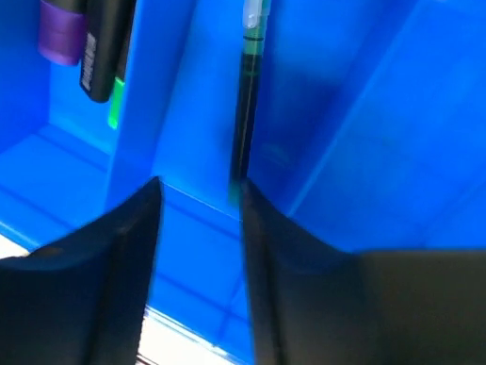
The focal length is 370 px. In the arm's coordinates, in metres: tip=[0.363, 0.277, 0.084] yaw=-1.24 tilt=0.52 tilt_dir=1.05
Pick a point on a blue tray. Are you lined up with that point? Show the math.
Blue tray: at (384, 145)
Spot straight below the gripper: (231, 143)
Gap right in the picture ~ 0.071 m
Gap up in the picture ~ -0.002 m
Picture right, in the arm's axes = (cos(yaw), sin(yaw)) = (cos(-1.24), sin(-1.24)) = (0.325, -0.946)
Picture up, in the arm's axes = (-sin(yaw), cos(yaw)) = (0.946, 0.325)
Move = gap right * picture right + gap up * picture up = 0.071 * (0.325, -0.946) + (-0.002) * (0.946, 0.325) = (0.021, -0.068) m
Goal = tip + move = (0.363, 0.277) + (0.021, -0.068) = (0.384, 0.209) m
Distance to move = sqrt(0.021**2 + (-0.068)**2) = 0.071 m
Lined up (within 0.02 m)? 0.071 >= 0.02, so no
